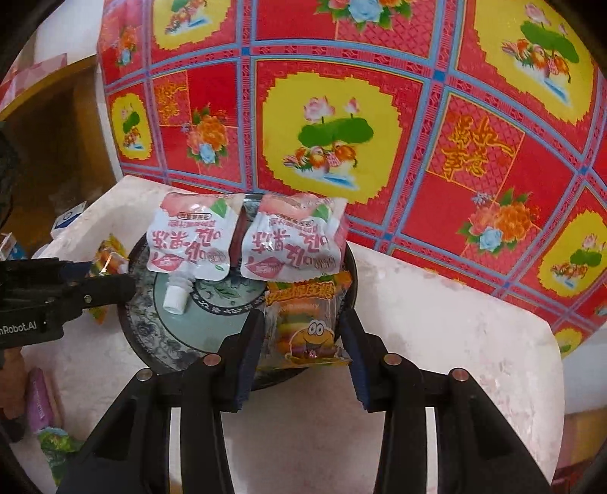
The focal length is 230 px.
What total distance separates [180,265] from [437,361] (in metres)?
0.188

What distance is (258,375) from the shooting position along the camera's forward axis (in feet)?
0.351

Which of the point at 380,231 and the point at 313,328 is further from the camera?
the point at 380,231

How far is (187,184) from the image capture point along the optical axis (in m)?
0.263

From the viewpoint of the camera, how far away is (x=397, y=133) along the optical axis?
14.1 centimetres

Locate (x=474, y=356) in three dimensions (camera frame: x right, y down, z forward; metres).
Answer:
(0.127, 0.076, 0.128)

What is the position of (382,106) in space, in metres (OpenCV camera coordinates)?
(0.054, -0.103, 0.132)

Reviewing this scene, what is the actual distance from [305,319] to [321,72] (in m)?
0.162

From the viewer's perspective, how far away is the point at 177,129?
208mm

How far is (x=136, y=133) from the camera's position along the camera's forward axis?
232 mm

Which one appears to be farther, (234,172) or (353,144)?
(234,172)

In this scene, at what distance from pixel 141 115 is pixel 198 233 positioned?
22.5cm

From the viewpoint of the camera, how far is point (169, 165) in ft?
0.827

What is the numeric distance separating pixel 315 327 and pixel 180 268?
4.01 inches

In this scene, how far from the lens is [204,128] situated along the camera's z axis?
0.646 feet

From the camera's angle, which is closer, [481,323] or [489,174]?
[489,174]

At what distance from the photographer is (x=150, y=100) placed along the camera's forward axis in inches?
7.39
